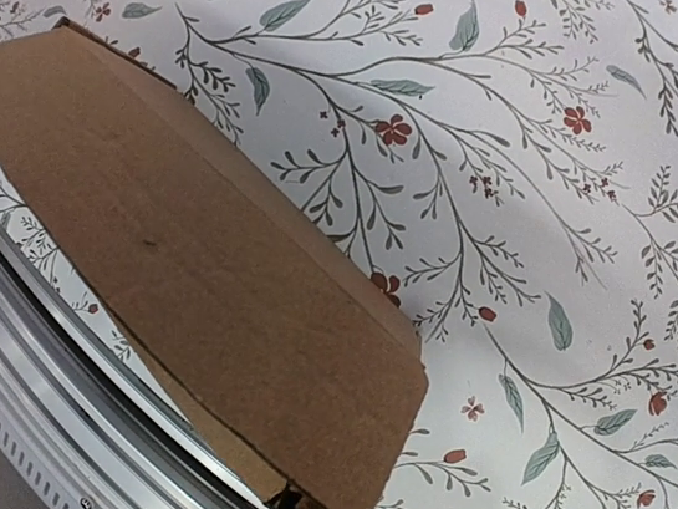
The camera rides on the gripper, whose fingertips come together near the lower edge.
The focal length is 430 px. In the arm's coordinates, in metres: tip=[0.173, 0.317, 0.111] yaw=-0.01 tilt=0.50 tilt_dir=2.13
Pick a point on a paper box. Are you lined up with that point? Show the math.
Paper box: pixel (195, 283)
Where the gripper would land: (373, 375)
Gap right in the image ≈ -0.020 m
Gap up in the image ≈ 0.050 m
Image right, in the arm's axes = (cos(yaw), sin(yaw)) = (cos(-0.01), sin(-0.01)) = (1.000, -0.010)
Image up, in the arm's axes = (-sin(yaw), cos(yaw)) = (0.010, 1.000)
Move = gap right × image right + gap up × image up = -0.020 × (1.000, -0.010) + 0.050 × (0.010, 1.000) = (-0.019, 0.050) m
Goal = tip + move = (0.173, 0.317) + (-0.019, 0.050) = (0.154, 0.367) m
Distance to move = √((-0.019)² + 0.050²) = 0.053 m
Lined up (within 0.02 m)? 0.053 ≥ 0.02, so no
